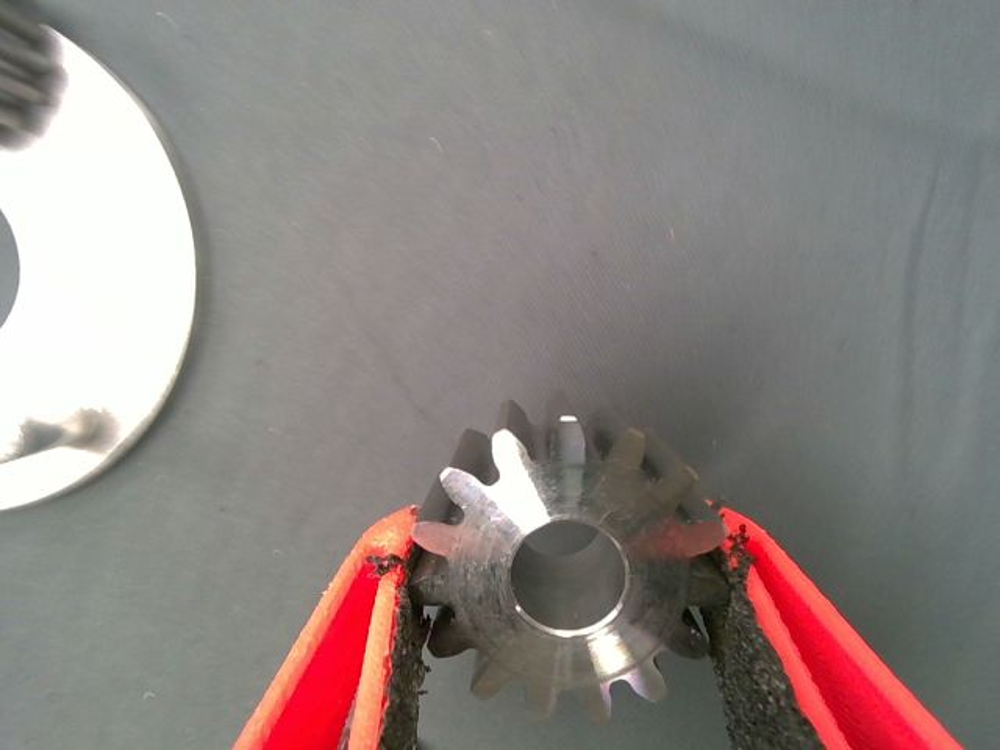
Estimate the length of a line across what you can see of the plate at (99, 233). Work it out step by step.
Physical size ≈ 10.9 cm
Opposite edges: (99, 63), (99, 474)
Size in pixels = 474 - 63 = 411 px
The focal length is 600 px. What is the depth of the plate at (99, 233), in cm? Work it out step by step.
Distance = focal length × physical size / size in pixels = 600 × 10.9 / 411 = 15.9 cm
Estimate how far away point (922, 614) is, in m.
0.17
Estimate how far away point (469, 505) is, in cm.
7.6
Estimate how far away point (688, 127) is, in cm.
15.9
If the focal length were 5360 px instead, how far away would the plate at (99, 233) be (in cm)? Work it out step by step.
Distance = focal length × physical size / size in pixels = 5360 × 10.9 / 411 = 142.2 cm
